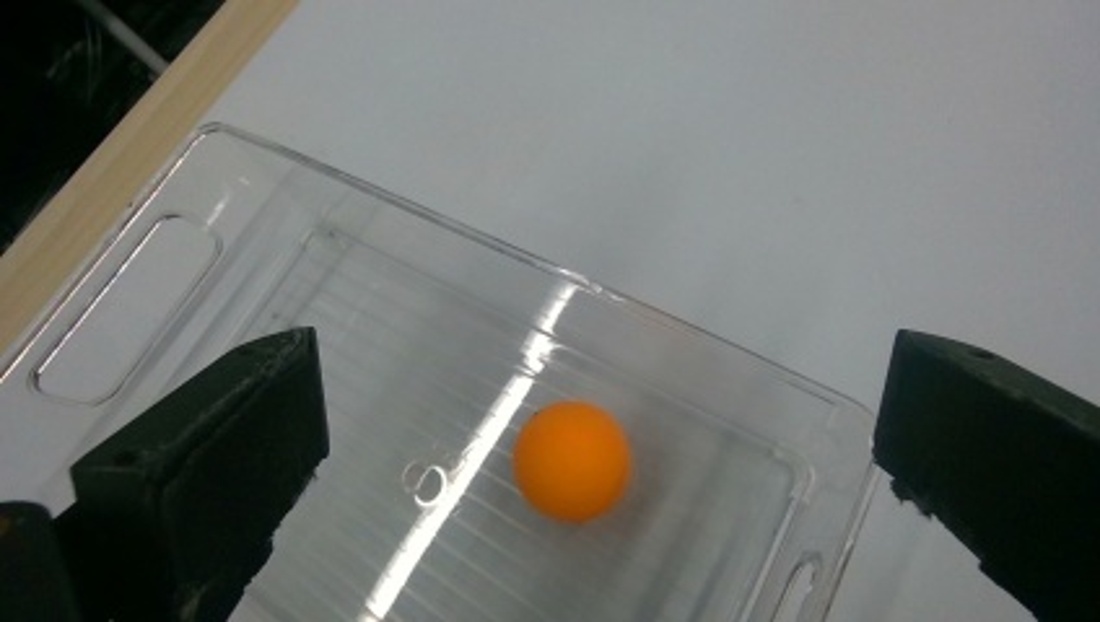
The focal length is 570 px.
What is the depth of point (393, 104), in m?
0.313
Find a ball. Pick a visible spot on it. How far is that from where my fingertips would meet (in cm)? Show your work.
Where the fingertips would meet: pixel (598, 348), depth: about 11.4 cm
Ball: pixel (574, 460), depth: about 18.1 cm
Forward = object depth - fingertip depth = 18.1 - 11.4 = 6.7 cm
Right of the fingertips: about -0.2 cm
Down from the fingertips: about 4.0 cm
Distance = sqrt(forward^2 + right^2 + down^2) = sqrt(6.7^2 + (-0.2)^2 + 4.0^2) = 7.8 cm
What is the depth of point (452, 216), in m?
0.277
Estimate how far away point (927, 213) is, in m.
0.227
